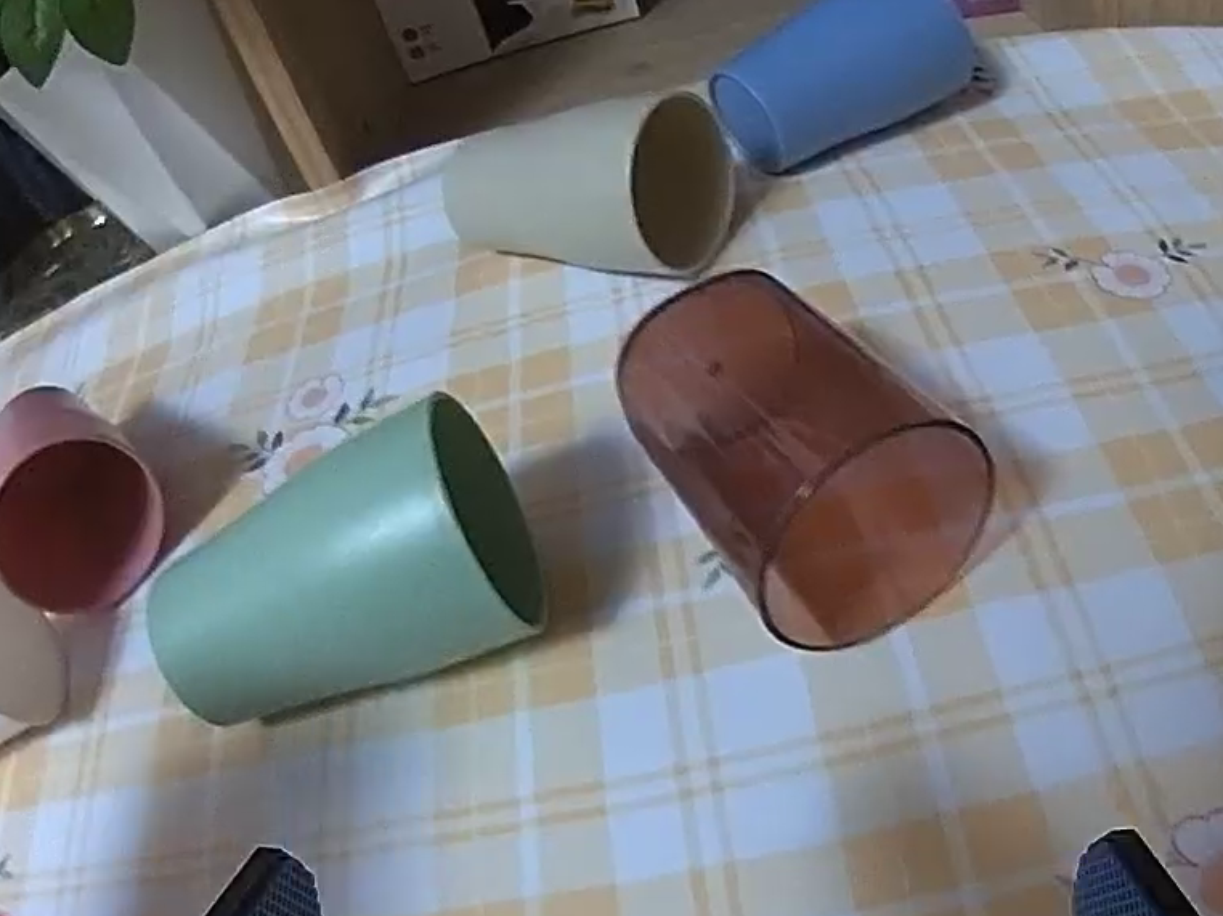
Question: Viewing this image upside down (turned, not mirrored), which side of the beige cup at 618,183 is the blue cup at 885,45 on, left or right?
A. right
B. left
Answer: B

Question: Imagine showing someone this image flipped left-to-right; which object would they see farther left, the beige cup at 618,183 or the blue cup at 885,45?
A. the beige cup
B. the blue cup
Answer: B

Question: Hit the grey-green cup at 385,567 from its right side, as seen in the image: would it move toward the picture's middle?
A. no
B. yes
Answer: A

Question: If the camera were level and pointing due north, would the grey-green cup at 385,567 be toward the east or west?
A. west
B. east
Answer: A

